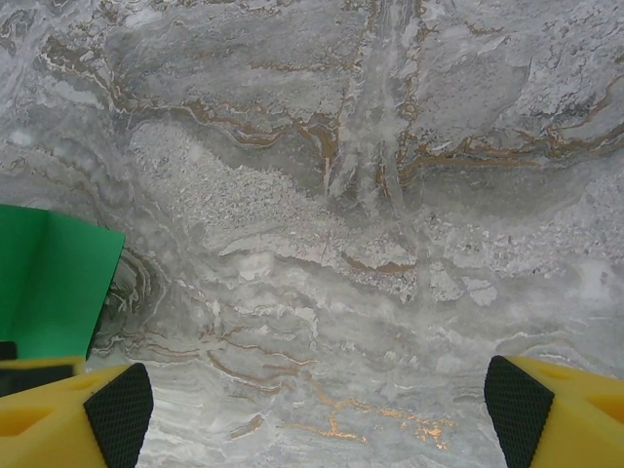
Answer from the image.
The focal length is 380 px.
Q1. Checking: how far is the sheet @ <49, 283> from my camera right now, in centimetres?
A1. 29.7 cm.

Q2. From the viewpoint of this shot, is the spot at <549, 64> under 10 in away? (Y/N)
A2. Y.

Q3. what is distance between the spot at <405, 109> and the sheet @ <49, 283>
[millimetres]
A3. 294 mm.

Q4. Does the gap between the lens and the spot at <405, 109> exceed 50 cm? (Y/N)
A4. N.

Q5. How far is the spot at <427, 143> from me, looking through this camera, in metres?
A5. 0.202 m.

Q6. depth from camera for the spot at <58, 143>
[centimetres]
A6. 31.8 cm.

